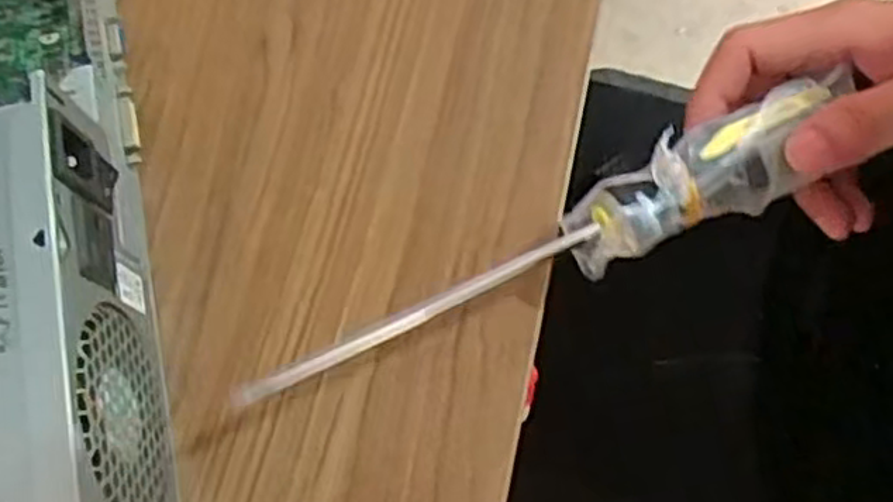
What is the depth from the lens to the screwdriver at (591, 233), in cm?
32.3
